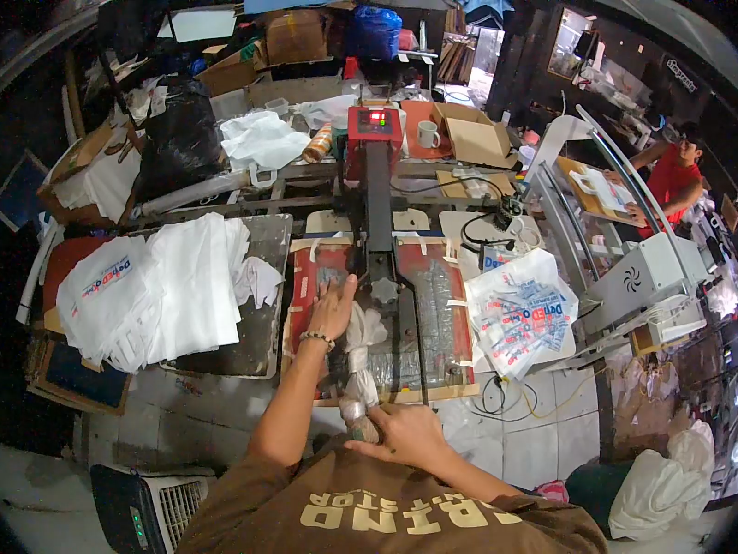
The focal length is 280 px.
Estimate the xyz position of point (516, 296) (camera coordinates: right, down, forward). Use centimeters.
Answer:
(44.1, 5.8, 77.1)

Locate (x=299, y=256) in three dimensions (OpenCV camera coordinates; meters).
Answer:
(-0.163, -0.048, 0.655)

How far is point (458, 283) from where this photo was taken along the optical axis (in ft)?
2.06

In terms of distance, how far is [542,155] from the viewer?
1.10 m

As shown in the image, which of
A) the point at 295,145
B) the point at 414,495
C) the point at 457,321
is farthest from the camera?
the point at 295,145

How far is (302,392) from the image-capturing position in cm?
41.1

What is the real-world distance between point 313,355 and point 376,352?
15.2 cm

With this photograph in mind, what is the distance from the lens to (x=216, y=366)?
0.71 metres

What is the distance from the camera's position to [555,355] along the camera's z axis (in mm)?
685

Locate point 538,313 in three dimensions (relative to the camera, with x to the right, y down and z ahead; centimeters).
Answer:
(50.0, 10.8, 72.8)

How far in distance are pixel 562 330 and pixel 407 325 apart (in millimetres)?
527

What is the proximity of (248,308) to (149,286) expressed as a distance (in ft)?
1.01

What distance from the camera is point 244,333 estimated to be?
727 millimetres

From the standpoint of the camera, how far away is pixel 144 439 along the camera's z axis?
106.9 centimetres

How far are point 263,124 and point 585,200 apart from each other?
1.54 meters

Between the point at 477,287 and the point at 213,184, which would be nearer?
the point at 477,287

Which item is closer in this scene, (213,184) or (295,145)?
(213,184)

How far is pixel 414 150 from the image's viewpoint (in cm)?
108.3

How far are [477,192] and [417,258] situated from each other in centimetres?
51.6

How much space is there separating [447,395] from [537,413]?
1.17 m

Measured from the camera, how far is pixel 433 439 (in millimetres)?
354

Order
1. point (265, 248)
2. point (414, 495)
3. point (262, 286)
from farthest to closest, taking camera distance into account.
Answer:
point (265, 248) > point (262, 286) > point (414, 495)
